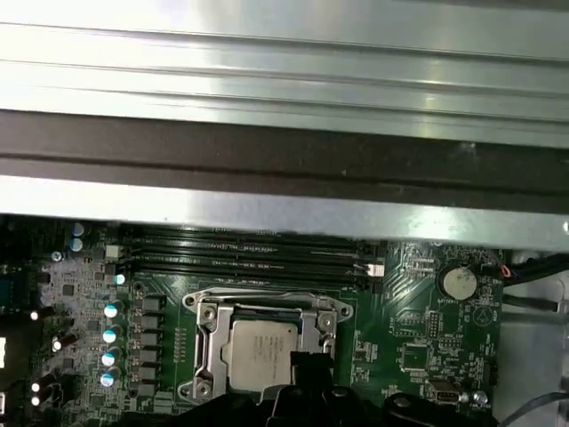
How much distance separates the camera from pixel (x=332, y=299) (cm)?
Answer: Estimated at 21 cm.
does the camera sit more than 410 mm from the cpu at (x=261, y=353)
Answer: no
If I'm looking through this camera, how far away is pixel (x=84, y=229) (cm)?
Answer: I'd say 21 cm.
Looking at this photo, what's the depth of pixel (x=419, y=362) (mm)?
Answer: Around 214 mm.
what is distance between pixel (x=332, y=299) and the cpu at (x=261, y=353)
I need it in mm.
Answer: That's roughly 53 mm.
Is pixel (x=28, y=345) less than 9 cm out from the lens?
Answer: no
